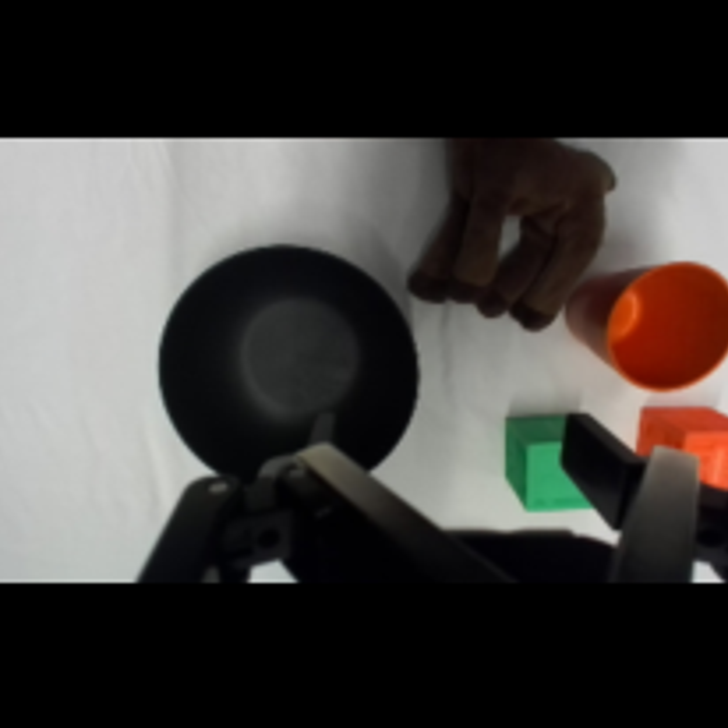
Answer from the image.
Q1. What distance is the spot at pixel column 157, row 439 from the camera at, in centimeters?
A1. 37.0

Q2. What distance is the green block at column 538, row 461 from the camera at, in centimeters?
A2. 31.3

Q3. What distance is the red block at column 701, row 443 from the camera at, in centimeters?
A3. 30.4

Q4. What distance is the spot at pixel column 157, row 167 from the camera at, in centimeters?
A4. 31.8

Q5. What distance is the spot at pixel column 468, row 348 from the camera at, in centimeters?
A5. 34.7

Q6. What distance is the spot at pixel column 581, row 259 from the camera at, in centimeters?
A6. 29.0

